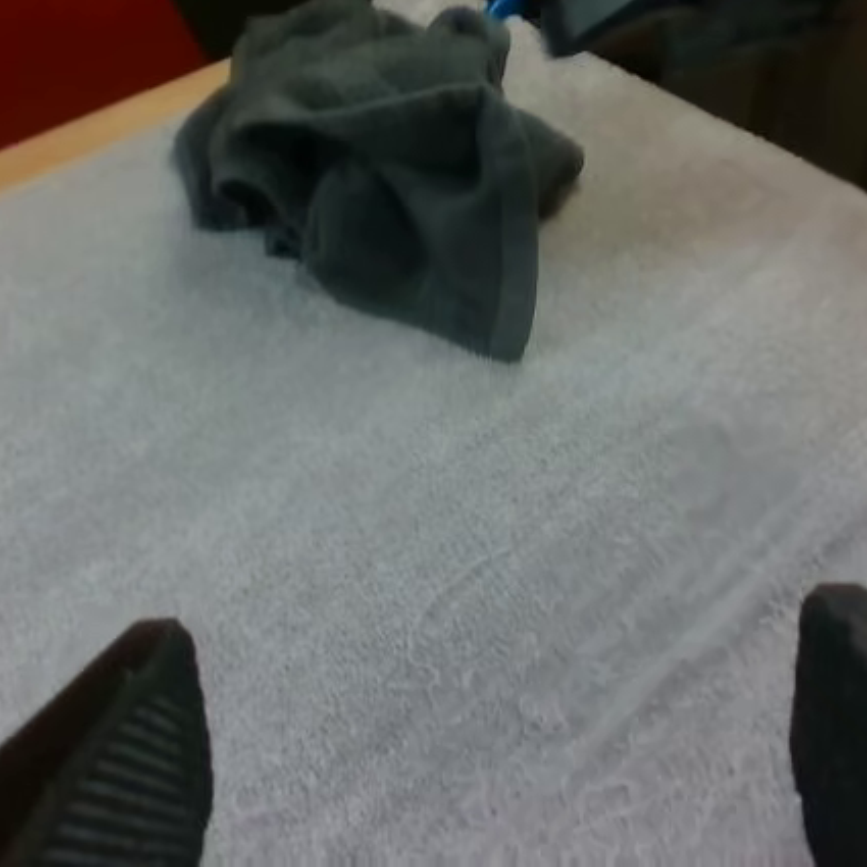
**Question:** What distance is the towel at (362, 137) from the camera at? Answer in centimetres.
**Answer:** 55.3 cm.

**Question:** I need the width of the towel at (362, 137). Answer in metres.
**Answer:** 0.164 m.

